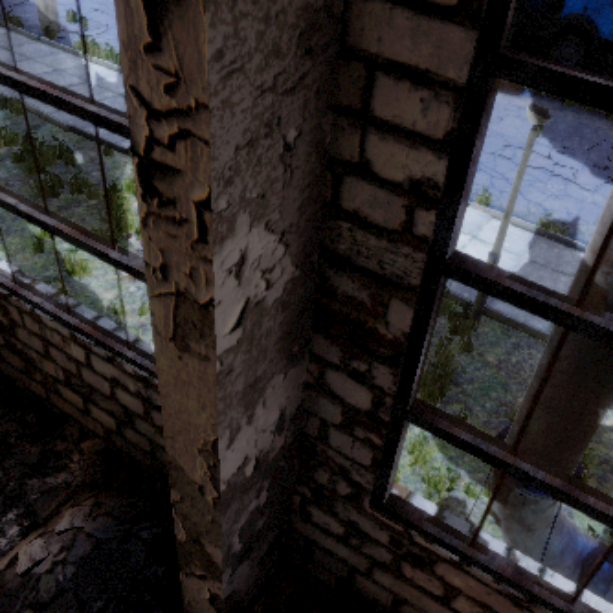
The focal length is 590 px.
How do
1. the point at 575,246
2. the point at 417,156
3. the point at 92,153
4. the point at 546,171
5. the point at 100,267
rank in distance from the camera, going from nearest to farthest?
the point at 417,156 → the point at 100,267 → the point at 575,246 → the point at 92,153 → the point at 546,171

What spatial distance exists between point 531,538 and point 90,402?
415cm

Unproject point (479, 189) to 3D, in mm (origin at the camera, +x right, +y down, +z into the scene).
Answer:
(3750, -2501, 12115)

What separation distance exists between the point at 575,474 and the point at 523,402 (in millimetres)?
811

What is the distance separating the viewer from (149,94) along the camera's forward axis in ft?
7.13

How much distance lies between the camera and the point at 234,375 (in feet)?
9.76

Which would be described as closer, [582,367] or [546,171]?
[582,367]

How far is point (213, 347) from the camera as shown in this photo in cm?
274

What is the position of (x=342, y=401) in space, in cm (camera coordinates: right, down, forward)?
(25, 59, 369)

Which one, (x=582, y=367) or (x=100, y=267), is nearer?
(x=582, y=367)

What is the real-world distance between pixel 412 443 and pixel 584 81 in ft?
16.7

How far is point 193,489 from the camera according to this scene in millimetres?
3593

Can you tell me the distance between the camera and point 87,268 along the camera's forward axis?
8.79 meters

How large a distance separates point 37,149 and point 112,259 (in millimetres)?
8159

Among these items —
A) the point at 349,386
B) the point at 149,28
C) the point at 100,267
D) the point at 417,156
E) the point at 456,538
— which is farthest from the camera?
the point at 100,267

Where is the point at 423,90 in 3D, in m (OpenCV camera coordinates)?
(0.49, -0.90, 2.38)

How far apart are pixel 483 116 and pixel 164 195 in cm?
132

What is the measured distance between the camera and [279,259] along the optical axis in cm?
287

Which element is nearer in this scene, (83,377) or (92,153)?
(83,377)

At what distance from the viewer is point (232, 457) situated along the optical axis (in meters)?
3.36

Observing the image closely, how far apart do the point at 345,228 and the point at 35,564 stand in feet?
12.1

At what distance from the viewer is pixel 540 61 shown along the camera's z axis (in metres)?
2.12

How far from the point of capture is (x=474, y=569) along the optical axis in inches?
149
